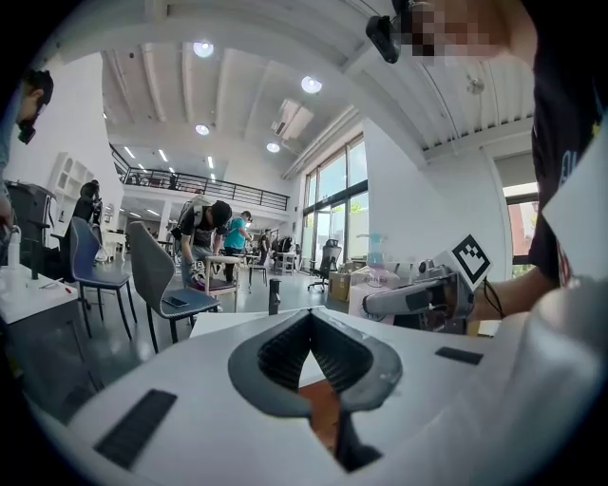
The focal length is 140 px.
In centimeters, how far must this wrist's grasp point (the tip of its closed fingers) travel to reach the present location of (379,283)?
12.0

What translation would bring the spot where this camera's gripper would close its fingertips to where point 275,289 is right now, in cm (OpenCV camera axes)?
(-13.0, 14.5, 44.5)

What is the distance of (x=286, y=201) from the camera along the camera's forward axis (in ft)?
21.779

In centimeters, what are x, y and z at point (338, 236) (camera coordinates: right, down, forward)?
(93.4, -9.1, 408.4)

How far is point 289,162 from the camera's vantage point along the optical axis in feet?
21.590

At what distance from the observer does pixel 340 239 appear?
400.8cm

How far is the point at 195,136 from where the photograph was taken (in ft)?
14.963

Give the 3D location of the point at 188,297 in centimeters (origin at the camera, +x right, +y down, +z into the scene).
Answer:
(-69.9, 34.4, 68.2)

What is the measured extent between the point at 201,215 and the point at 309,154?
501.9cm

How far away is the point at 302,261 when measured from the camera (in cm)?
567.4

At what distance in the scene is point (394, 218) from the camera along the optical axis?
2362mm

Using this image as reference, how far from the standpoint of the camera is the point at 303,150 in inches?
207.74

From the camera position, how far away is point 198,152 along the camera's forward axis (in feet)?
16.229

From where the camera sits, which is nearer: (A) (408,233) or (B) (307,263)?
(A) (408,233)

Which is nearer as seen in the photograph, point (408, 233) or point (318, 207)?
point (408, 233)

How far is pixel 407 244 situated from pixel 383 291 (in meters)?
2.517

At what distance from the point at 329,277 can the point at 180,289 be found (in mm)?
2371

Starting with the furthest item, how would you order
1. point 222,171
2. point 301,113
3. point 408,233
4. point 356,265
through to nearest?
point 222,171 > point 301,113 > point 356,265 > point 408,233

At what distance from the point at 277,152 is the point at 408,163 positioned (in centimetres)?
559.4

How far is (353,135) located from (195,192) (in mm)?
6118

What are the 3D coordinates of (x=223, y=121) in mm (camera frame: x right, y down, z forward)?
(-3363, -4826, 4404)

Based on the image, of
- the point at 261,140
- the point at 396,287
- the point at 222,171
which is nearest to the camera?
the point at 396,287

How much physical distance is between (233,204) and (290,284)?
13.326ft

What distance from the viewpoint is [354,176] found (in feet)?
12.201

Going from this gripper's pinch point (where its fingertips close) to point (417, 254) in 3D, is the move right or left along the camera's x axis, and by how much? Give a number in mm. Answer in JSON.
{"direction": "right", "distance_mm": 1761}

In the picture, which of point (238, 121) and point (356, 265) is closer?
point (356, 265)

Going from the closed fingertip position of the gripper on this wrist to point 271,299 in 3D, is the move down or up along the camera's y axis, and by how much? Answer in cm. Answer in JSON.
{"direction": "down", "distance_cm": 18.8}
